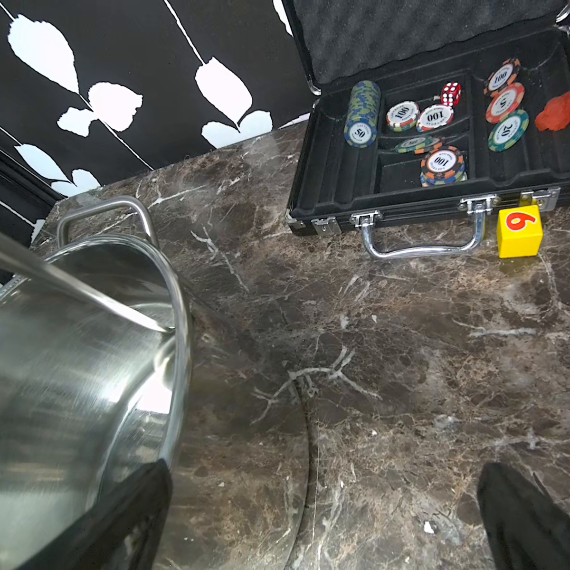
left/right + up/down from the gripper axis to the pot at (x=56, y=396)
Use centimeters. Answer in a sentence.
To center the pot at (x=56, y=396) on the tool axis, the gripper moves 23.6cm left and 11.5cm down.
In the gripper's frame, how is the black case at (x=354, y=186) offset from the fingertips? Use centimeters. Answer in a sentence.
The TCP reaches the black case at (x=354, y=186) after a tool-frame translation of 3.5cm right, 2.8cm up and 30.1cm forward.
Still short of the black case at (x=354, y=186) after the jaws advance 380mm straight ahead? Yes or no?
no
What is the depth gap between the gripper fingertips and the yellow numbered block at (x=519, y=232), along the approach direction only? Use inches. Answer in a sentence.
Measured along the approach axis, the fingertips are short of the yellow numbered block at (x=519, y=232) by 7.1in.
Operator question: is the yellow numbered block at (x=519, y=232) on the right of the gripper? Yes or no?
yes
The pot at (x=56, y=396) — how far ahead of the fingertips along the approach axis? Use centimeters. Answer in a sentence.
The fingertips would draw level with the pot at (x=56, y=396) after a forward move of 15.0cm.
